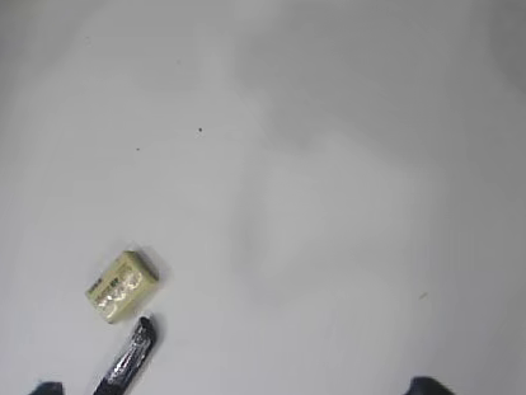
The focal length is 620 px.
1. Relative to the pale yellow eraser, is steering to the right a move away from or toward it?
Away from
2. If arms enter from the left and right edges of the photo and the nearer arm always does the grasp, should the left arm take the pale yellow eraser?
Yes
